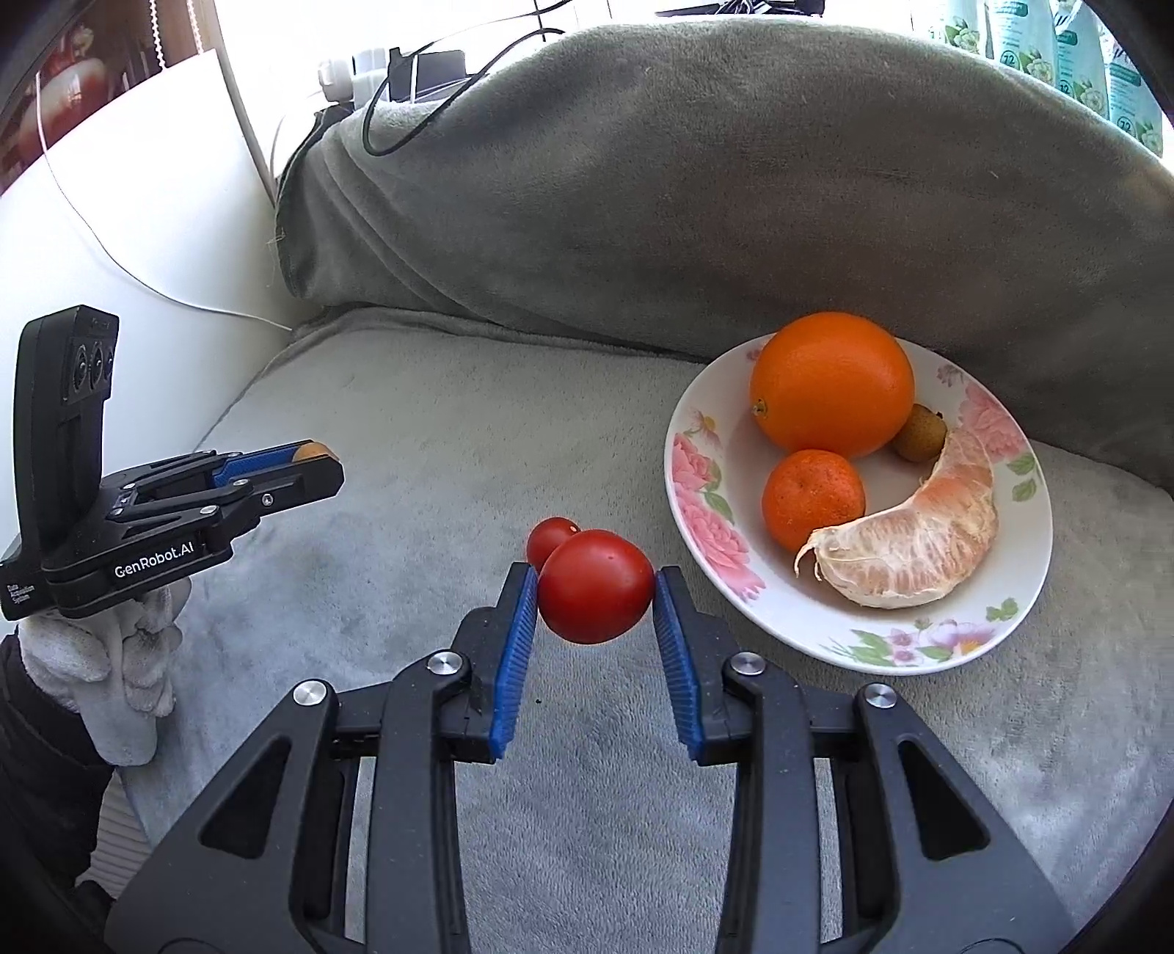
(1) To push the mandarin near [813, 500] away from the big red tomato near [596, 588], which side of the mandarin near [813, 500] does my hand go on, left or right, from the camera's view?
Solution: left
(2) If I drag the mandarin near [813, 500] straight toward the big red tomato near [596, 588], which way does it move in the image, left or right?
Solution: left
